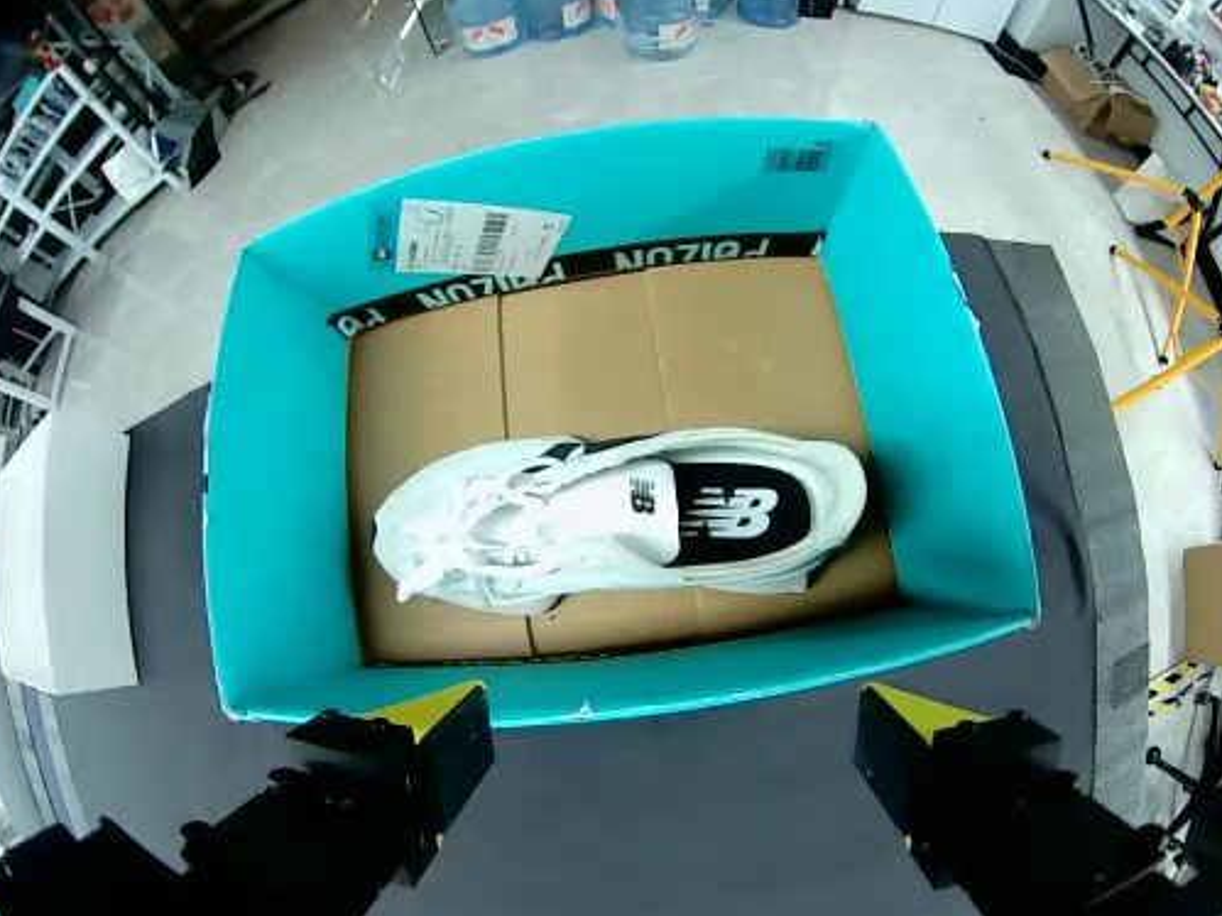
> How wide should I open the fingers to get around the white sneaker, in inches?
2.9
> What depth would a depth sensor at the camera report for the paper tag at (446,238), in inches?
10.9
